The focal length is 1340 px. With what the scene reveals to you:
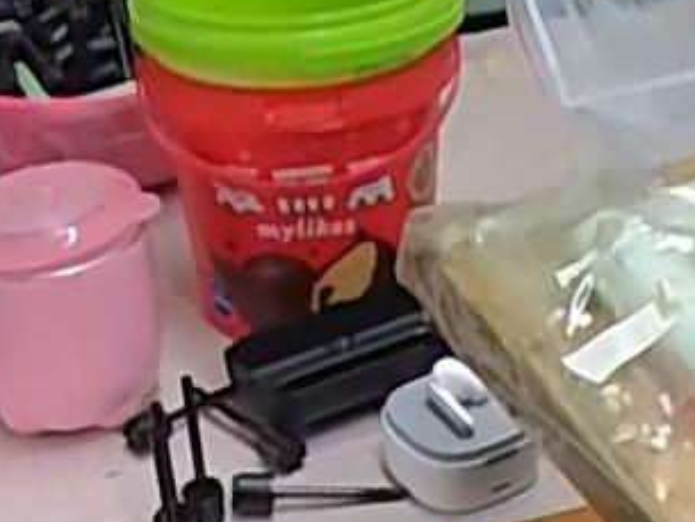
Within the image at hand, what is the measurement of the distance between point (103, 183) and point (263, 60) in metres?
0.084

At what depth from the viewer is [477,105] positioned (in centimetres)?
88.5

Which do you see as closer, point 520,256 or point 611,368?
point 611,368

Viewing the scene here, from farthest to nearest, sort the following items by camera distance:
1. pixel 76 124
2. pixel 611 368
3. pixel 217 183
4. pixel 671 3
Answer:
pixel 76 124
pixel 671 3
pixel 217 183
pixel 611 368

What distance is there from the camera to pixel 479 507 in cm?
49.4

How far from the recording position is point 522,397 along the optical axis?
317mm

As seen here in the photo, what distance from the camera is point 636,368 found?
300 millimetres

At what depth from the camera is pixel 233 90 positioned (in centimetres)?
51.9

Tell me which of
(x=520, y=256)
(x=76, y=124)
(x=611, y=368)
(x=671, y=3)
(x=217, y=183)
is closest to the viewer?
(x=611, y=368)

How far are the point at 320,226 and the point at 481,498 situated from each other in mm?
134

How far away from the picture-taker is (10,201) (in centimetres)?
52.4

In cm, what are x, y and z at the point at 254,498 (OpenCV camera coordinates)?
(-3.5, 8.8, 49.6)

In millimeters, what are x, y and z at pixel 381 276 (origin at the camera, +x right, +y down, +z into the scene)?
(15, 7, 571)

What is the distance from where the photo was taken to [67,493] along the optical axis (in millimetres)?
515

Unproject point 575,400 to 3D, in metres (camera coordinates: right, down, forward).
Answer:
(0.052, 0.032, 0.304)

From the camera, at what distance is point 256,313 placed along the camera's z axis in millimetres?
581

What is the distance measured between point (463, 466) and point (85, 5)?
35.0cm

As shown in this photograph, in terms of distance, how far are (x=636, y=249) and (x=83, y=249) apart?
0.237 m

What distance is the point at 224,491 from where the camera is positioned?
492 mm

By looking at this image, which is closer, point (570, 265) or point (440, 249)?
point (570, 265)

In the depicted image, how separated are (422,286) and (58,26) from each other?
41.8 cm

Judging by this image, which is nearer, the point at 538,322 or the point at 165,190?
the point at 538,322

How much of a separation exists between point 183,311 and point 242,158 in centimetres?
10.6
